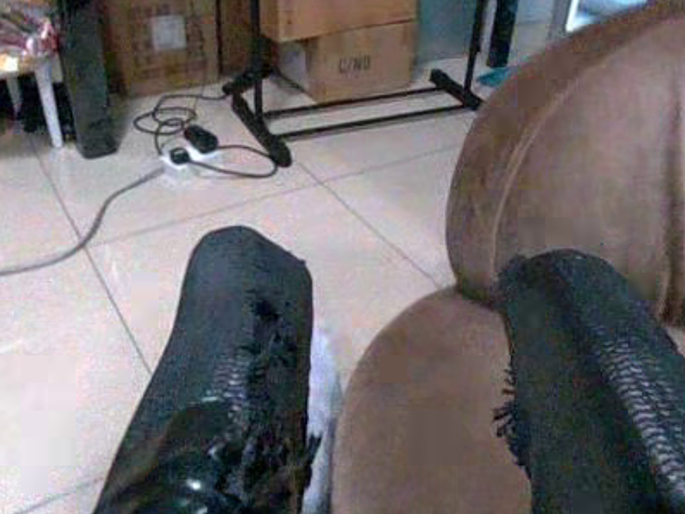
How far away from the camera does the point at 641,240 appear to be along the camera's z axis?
68.1cm

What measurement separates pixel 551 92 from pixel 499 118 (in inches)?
2.11

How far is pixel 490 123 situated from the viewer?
673 mm

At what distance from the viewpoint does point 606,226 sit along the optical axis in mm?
671

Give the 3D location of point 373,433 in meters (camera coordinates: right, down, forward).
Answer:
(0.027, 0.150, 0.604)

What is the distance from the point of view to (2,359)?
1180 mm

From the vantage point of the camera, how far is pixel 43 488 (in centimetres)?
99.3

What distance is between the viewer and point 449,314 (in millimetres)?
729

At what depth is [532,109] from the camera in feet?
2.14

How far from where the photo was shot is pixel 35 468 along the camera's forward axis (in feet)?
3.34

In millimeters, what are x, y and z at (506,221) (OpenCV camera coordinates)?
(159, -34, 670)

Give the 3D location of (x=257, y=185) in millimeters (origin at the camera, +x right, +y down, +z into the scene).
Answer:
(-194, -166, 1624)

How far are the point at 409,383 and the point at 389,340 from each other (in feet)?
0.27

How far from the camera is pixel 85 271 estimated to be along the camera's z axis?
53.69 inches
